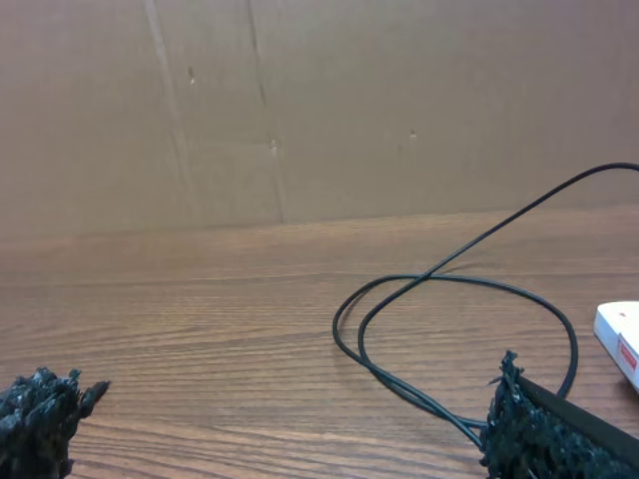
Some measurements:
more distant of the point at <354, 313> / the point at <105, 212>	the point at <105, 212>
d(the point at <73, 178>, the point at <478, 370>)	659mm
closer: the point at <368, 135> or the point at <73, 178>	the point at <368, 135>
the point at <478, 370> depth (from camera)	348mm
